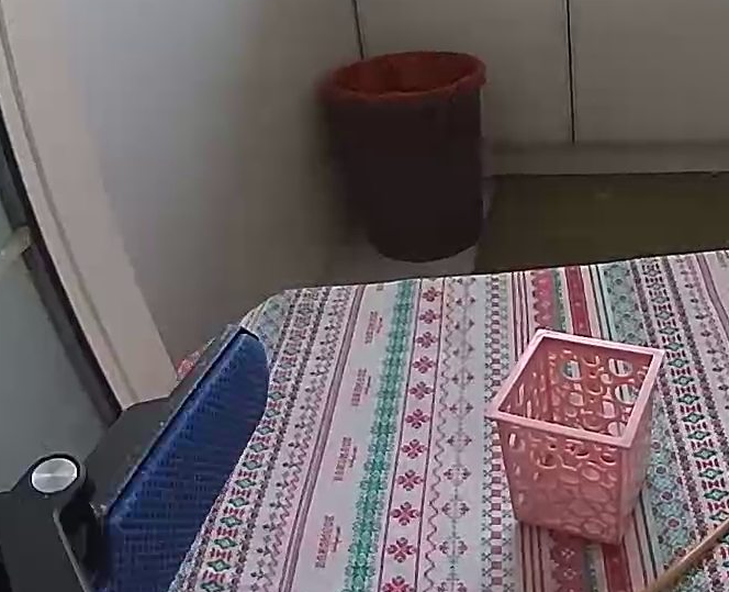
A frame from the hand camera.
For this image, is the camera closer to point (258, 278) or not, when compared with point (462, 368)? Answer yes or no. Answer: no
For this image, is the camera closer to point (537, 471) or not, when compared with point (305, 58)? Answer yes or no. Answer: yes
For this image, is the camera closer to point (697, 560) or not, when compared with point (542, 116)? Answer yes or no. Answer: yes
Can you tell how far point (459, 470) is from the camera? Answer: 44.1 cm
Estimate the real-world distance between point (537, 471) and point (459, 470). Answer: 9.5 cm
Could you tell me how far apart point (697, 560) and point (542, 116) really are? Answer: 100.5 cm
